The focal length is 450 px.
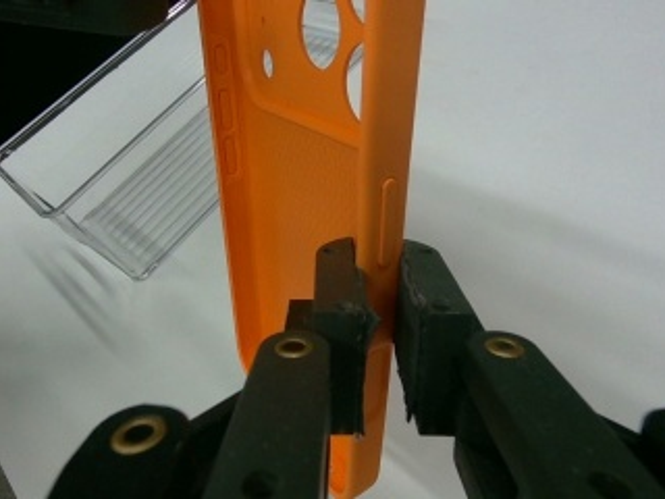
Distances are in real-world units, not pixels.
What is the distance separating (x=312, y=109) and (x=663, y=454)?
8.2cm

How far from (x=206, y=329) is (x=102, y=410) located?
2.71 inches

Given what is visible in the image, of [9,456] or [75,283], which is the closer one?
[9,456]

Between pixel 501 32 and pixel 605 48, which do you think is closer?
pixel 605 48

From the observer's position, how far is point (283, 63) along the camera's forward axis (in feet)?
0.33

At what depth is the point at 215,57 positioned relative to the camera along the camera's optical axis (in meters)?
0.11

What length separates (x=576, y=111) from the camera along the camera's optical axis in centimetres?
25.7

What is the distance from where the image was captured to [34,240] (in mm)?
341

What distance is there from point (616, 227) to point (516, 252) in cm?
4.7

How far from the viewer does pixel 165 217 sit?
30.9 centimetres

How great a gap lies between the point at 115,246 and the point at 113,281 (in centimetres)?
2.8

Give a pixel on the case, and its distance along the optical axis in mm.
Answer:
[302,156], 104 mm

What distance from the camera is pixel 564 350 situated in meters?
0.19

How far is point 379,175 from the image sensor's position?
0.07 meters

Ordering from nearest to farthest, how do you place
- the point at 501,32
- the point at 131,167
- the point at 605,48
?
1. the point at 605,48
2. the point at 501,32
3. the point at 131,167

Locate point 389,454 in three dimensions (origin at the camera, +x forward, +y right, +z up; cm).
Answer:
(18.9, 2.4, -8.6)

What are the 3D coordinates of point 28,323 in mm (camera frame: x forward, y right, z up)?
(295, -199, -48)

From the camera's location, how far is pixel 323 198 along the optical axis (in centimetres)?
10.1
